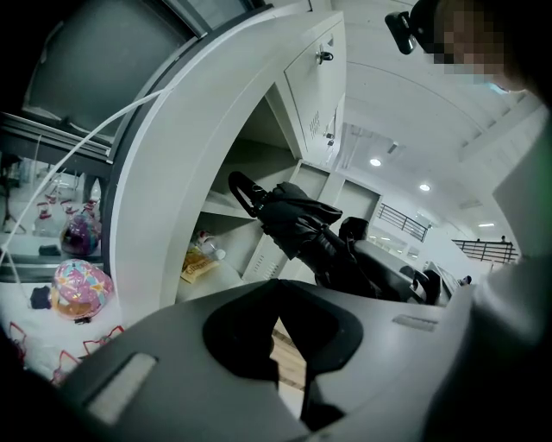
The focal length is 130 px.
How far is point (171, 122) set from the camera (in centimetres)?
7.5

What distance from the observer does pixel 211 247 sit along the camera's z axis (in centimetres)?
42.3

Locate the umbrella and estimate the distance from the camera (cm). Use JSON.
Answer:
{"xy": [297, 221], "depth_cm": 15.1}

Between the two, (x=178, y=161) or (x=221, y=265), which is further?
(x=221, y=265)

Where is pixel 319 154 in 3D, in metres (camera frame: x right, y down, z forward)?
(0.171, -0.261, 0.478)

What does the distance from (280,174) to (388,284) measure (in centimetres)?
38.0

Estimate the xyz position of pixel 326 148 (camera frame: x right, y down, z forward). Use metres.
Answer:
(0.226, -0.325, 0.531)

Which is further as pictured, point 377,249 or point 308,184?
point 308,184

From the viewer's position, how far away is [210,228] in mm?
470

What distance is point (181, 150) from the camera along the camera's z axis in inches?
3.80

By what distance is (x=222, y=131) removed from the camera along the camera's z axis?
0.398ft

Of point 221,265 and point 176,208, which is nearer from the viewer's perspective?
point 176,208

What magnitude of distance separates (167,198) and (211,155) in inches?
2.57

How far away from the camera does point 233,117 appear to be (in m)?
0.123

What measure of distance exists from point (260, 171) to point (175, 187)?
1.142ft

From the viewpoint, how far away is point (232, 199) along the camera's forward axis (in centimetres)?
43.2

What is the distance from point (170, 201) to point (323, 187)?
1.084 feet

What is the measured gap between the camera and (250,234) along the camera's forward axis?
41.6cm
